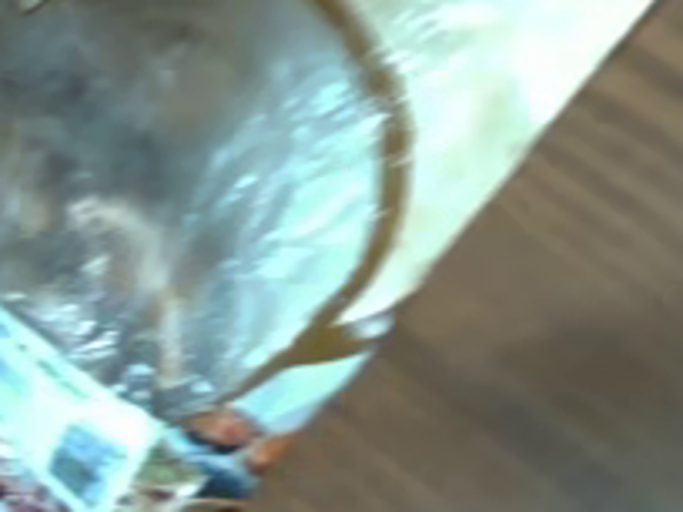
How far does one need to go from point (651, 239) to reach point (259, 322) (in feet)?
0.265

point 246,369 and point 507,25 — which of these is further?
point 246,369

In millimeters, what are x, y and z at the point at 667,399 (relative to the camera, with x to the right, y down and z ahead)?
(58, 25, 187)

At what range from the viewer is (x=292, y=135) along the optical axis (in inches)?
8.24

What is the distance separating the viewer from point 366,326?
220 mm

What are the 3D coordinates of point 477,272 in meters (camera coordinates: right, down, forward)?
(0.026, 0.003, 0.208)

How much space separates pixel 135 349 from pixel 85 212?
30mm

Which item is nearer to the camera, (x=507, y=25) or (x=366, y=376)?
(x=507, y=25)

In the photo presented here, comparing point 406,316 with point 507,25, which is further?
point 406,316

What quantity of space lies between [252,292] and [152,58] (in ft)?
0.162

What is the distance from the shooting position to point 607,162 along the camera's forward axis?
19.0 cm

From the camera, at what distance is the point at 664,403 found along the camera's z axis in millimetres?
187

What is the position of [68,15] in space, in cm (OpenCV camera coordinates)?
(-5.3, -4.7, 22.3)

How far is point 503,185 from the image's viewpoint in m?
0.203

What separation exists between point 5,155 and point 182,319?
49mm

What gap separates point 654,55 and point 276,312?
3.50 inches

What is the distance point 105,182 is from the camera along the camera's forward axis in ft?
0.742

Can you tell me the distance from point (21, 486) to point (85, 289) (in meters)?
0.060

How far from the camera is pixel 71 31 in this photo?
0.223 m

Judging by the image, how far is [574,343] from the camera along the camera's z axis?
197 mm

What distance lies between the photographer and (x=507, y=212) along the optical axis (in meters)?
0.203
